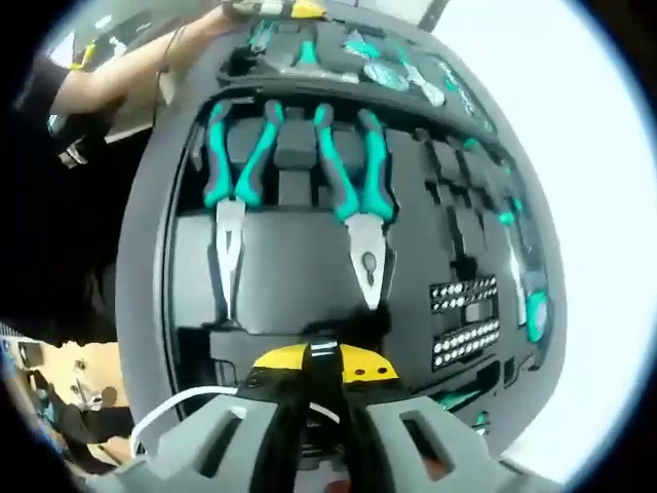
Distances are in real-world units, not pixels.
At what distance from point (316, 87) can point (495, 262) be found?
21.7cm

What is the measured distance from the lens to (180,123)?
0.514 ft

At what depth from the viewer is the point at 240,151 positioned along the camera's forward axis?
0.437 feet

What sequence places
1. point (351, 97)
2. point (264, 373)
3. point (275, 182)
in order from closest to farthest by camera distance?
point (264, 373), point (275, 182), point (351, 97)

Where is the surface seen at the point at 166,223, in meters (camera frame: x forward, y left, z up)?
(0.101, 0.093, 0.013)

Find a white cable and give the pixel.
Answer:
[168,404]

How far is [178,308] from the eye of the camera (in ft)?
0.311

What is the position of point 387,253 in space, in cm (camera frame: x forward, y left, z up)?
(13.1, -3.8, -0.4)

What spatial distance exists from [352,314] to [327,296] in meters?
0.017

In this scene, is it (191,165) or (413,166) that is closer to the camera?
(191,165)

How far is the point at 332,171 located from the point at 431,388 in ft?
0.524

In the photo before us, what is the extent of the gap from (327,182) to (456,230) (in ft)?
0.342

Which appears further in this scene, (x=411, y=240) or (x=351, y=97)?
(x=351, y=97)

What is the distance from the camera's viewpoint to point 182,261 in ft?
0.334

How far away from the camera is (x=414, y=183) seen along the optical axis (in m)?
0.147

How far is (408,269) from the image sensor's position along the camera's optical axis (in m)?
0.129

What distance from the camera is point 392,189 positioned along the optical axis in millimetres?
141

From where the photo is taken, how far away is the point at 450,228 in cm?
14.8
